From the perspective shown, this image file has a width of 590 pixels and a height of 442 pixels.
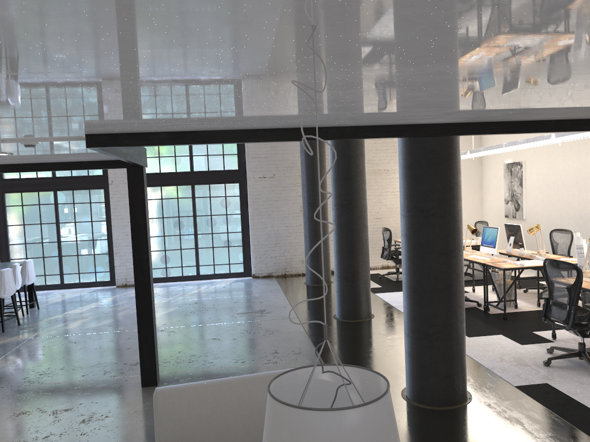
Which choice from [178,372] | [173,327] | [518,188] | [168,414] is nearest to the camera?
[168,414]

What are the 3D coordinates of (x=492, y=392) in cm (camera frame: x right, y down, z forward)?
(177, 147, 458)

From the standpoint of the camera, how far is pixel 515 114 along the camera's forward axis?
3144mm

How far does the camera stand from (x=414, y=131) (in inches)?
134

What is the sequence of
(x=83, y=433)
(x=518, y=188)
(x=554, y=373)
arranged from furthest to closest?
(x=518, y=188), (x=554, y=373), (x=83, y=433)

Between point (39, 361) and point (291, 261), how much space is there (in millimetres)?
6441

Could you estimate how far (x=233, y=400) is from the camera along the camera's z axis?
2918 mm

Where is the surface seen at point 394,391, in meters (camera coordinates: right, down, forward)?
(0.92, 1.50, 4.71)

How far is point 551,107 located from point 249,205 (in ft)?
29.6

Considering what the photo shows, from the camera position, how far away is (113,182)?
1120 cm

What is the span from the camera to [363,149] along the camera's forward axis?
734cm

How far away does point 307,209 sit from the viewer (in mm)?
10412

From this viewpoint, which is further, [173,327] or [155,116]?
[173,327]

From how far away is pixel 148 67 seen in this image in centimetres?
165

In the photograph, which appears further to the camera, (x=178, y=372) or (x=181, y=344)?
(x=181, y=344)

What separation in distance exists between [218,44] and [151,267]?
158 inches

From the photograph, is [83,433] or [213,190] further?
[213,190]

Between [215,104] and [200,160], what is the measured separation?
959 cm

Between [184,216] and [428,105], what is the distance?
380 inches

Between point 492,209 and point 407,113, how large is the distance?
32.1 ft

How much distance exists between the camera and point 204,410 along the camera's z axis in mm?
2856

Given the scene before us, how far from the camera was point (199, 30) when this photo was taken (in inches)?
51.8

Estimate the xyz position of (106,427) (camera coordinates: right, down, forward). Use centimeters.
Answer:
(-156, 165, 425)
